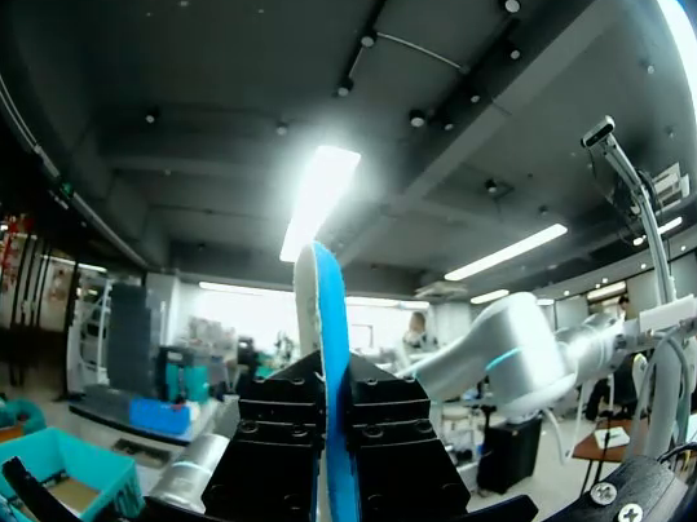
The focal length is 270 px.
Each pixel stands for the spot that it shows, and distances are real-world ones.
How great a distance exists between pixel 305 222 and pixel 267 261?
3.424 meters

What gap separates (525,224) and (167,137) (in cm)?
517.4

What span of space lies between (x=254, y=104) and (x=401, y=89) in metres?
1.333

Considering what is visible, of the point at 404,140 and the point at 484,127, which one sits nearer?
the point at 484,127

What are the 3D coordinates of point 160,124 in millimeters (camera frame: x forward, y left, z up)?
(2183, 2021, 1491)

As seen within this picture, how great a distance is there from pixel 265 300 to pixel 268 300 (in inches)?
2.34

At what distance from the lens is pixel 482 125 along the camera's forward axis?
5.910 ft

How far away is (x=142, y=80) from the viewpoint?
1.575 m

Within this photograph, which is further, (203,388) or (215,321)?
(215,321)

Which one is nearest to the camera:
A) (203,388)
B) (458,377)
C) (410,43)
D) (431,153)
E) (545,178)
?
(458,377)

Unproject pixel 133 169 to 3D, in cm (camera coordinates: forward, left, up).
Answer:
(284.9, 304.4, 130.3)

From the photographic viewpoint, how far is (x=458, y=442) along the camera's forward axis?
1.812 m

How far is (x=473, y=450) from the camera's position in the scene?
62.86 inches

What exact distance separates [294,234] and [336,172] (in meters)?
1.253

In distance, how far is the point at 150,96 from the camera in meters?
1.788

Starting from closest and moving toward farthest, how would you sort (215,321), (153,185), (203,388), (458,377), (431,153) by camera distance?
1. (458,377)
2. (203,388)
3. (431,153)
4. (153,185)
5. (215,321)

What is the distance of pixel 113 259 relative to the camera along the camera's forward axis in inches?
184.52

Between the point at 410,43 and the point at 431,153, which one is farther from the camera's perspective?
the point at 431,153

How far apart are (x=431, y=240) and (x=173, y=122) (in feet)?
14.059

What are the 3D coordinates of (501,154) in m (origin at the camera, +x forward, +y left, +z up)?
(2.577, -1.739, 1.189)

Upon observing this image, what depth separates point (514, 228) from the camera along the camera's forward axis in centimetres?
358.7

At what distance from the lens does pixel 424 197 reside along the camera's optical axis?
3.173 m

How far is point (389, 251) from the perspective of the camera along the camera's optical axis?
17.148ft
